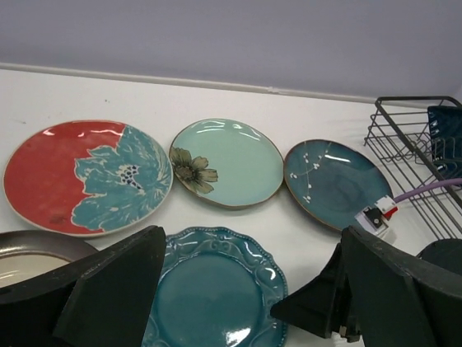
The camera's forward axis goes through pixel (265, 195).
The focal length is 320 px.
Operator: quick one: x, y, z of the brown flower from the camera in cm? axes x right, y down, z forward.
Robot: (-12.3, -4.1, 52.1)
